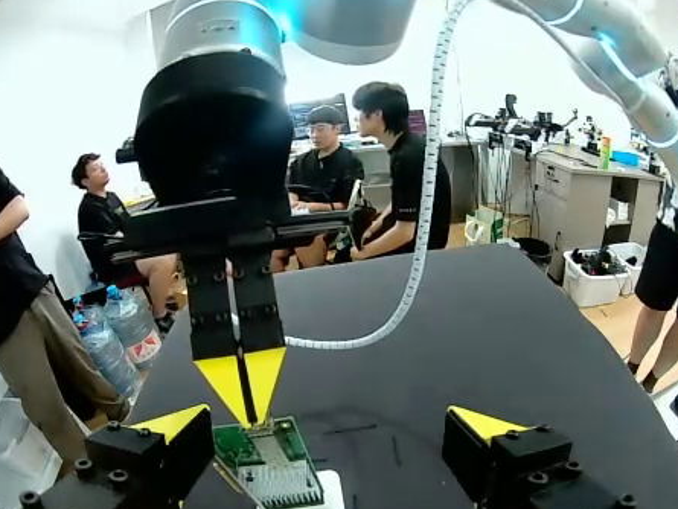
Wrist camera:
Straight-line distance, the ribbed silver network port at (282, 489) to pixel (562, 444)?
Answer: About 21.9cm.
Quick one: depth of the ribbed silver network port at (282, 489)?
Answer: About 19.6cm.
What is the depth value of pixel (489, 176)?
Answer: About 239.4cm.
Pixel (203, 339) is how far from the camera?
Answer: About 13.7cm.
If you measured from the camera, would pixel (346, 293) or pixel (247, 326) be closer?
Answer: Pixel (247, 326).
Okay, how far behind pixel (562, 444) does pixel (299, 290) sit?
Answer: About 51.9cm.
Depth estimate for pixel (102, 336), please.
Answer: About 127.2cm.
